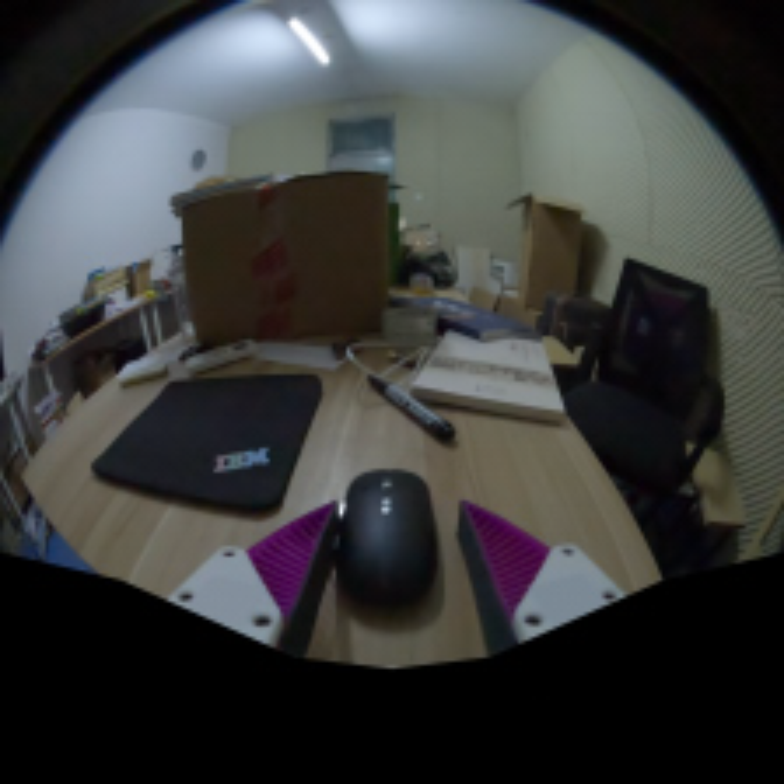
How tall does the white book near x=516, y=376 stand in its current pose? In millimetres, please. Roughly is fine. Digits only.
19
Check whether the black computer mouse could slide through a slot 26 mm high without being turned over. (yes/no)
No
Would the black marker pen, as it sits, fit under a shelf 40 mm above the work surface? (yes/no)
Yes
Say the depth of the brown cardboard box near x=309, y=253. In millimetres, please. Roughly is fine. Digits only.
488
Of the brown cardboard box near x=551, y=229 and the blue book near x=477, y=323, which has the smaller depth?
blue book
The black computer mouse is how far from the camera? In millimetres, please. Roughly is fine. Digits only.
141
